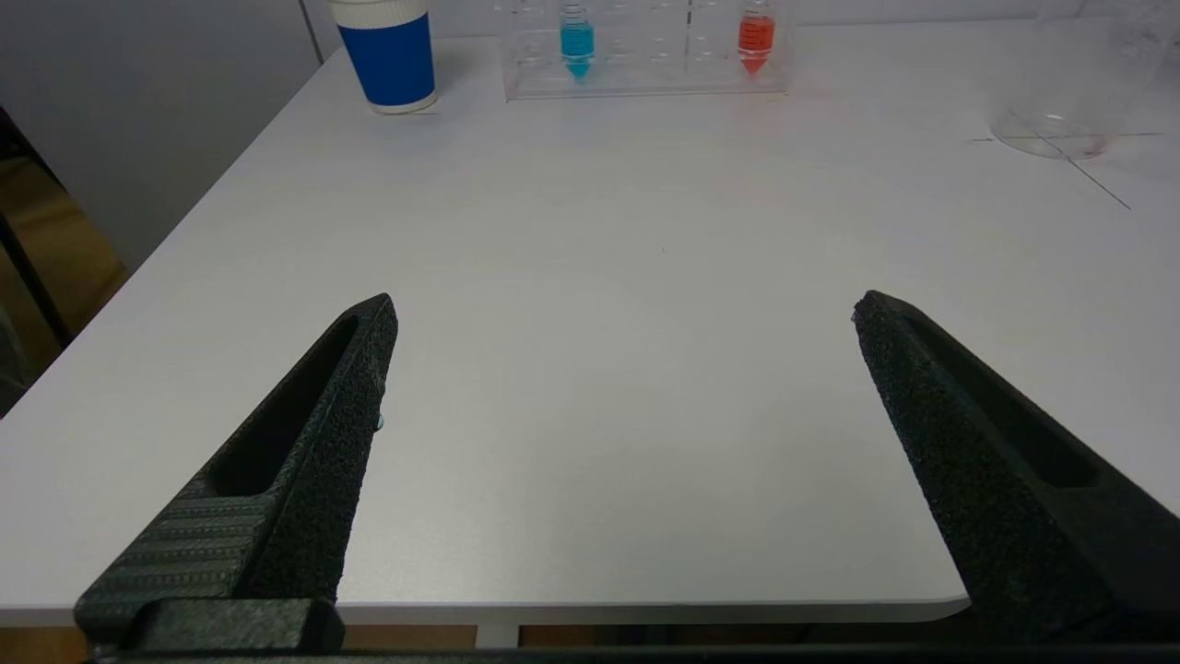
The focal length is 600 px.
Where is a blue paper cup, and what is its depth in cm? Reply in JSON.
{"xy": [403, 88], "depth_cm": 48.5}
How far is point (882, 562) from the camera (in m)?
0.210
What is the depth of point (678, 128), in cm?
45.2
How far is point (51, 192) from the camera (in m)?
1.897
